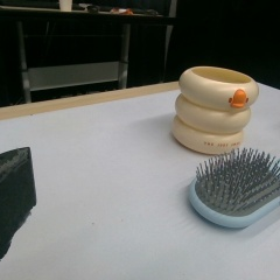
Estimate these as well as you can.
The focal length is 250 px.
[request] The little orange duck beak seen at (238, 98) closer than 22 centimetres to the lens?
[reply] Nope.
